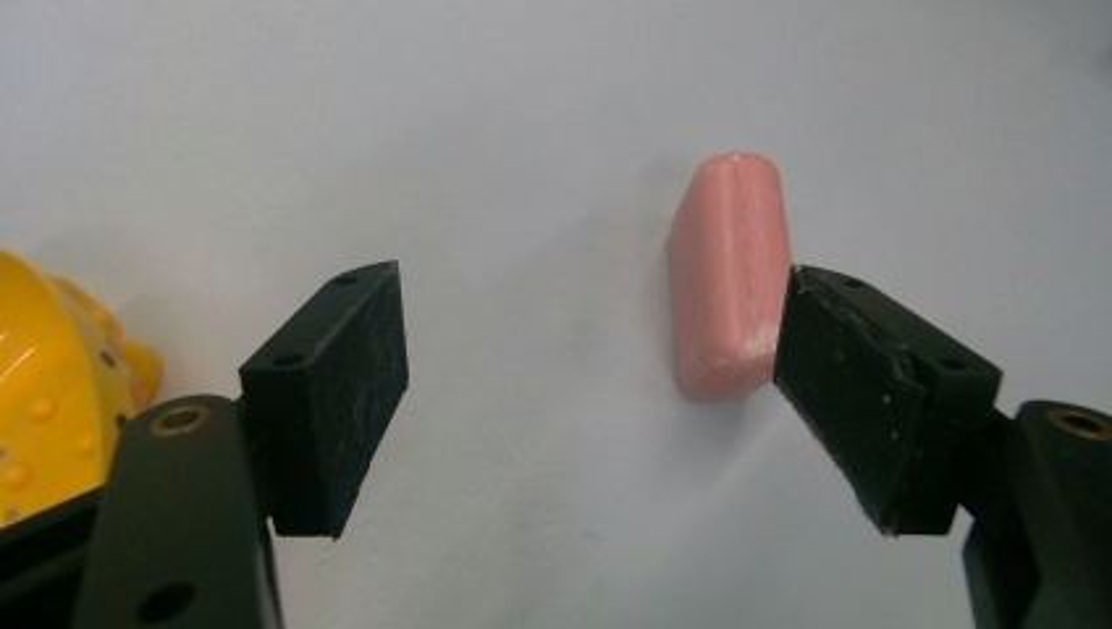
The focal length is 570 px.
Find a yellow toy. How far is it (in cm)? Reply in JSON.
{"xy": [59, 381], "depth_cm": 18.8}
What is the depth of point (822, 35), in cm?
28.0
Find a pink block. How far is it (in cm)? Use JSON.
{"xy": [727, 276], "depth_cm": 17.7}
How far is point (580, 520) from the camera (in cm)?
19.9
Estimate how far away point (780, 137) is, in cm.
25.7
